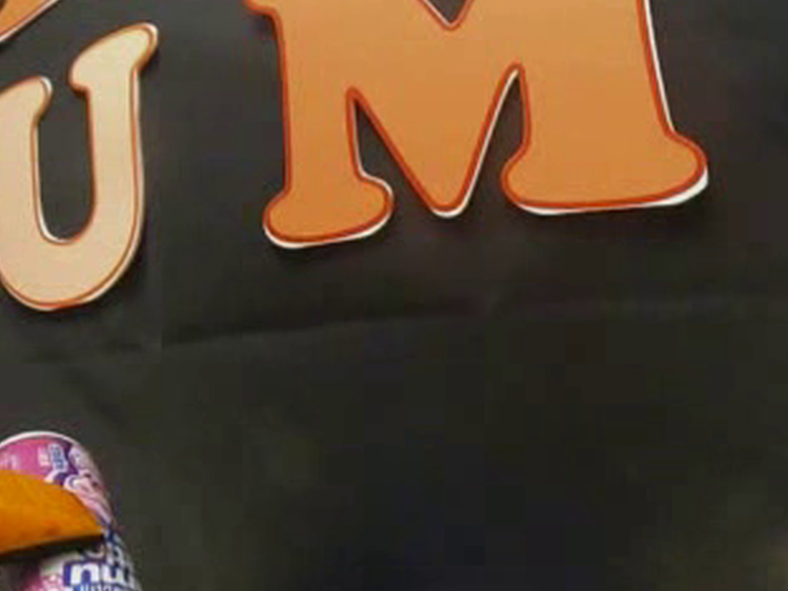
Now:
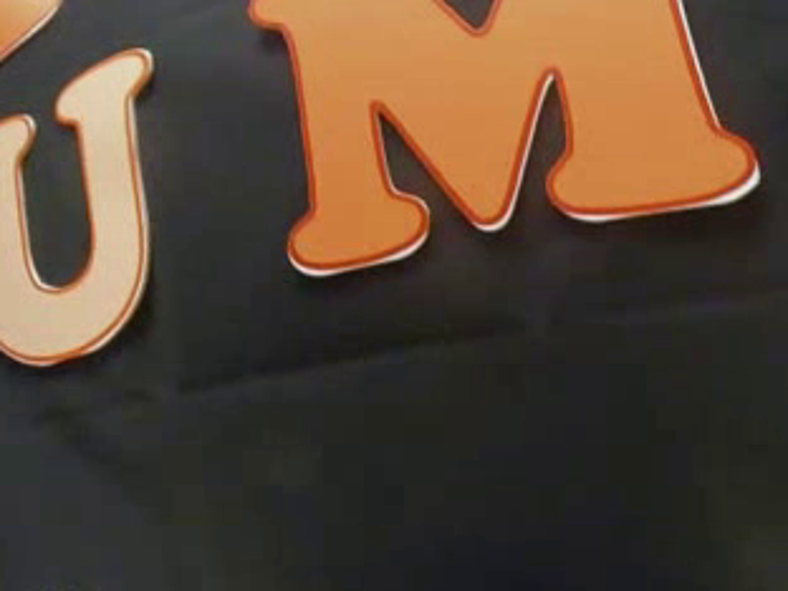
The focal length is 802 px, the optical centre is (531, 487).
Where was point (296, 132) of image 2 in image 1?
[279, 112]
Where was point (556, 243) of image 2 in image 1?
[509, 232]
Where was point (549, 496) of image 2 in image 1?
[486, 471]
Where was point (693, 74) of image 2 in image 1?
[652, 76]
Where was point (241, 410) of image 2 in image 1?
[216, 369]
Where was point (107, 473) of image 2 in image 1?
[95, 418]
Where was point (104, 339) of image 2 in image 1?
[100, 291]
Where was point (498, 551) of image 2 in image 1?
[436, 519]
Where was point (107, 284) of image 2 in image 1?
[105, 240]
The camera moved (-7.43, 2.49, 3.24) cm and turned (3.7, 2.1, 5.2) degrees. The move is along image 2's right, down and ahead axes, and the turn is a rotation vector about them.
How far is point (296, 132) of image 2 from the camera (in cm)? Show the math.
Same point in image 1: (279, 112)
Lens distortion: too large to triangulate
Depth ~ 58.1 cm
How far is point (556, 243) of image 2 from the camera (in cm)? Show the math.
Same point in image 1: (509, 232)
Lens distortion: too large to triangulate
Depth ~ 56.6 cm
